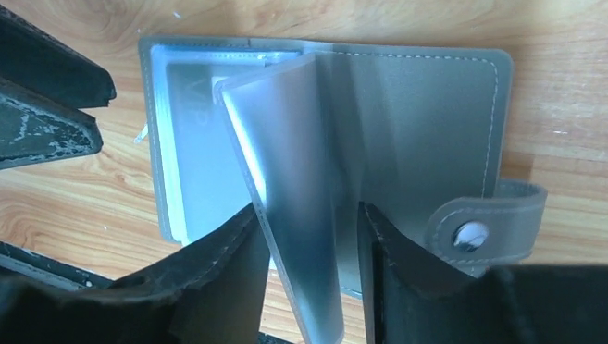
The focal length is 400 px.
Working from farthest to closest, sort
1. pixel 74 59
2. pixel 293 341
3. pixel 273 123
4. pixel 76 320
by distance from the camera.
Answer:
pixel 293 341 > pixel 74 59 > pixel 273 123 > pixel 76 320

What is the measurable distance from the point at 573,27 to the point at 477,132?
42 mm

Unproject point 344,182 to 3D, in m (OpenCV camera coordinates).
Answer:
(0.016, 0.004, 0.150)

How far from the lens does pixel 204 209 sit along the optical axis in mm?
189

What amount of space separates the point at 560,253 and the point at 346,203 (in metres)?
0.078

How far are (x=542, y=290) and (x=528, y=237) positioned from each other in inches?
4.38

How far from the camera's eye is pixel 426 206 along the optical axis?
0.462 ft

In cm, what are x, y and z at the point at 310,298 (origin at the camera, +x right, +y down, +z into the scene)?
(0.3, 4.4, 14.1)

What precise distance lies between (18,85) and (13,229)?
230mm

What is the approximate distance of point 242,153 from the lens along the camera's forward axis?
4.62 inches

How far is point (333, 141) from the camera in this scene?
14.7cm

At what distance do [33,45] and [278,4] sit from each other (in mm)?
86

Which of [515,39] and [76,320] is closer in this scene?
[76,320]

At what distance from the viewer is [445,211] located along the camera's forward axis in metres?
0.128

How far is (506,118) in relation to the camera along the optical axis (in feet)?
0.409

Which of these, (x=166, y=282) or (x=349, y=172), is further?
(x=349, y=172)

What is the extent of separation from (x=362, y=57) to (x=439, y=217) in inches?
2.41

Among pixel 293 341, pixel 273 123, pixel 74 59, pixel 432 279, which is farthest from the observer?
pixel 293 341

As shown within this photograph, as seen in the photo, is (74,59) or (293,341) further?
(293,341)

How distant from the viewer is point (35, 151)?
0.132 m

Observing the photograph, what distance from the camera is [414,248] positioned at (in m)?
0.094

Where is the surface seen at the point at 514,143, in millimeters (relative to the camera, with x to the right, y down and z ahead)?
(72, -10, 131)

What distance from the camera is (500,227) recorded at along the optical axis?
12.7 cm
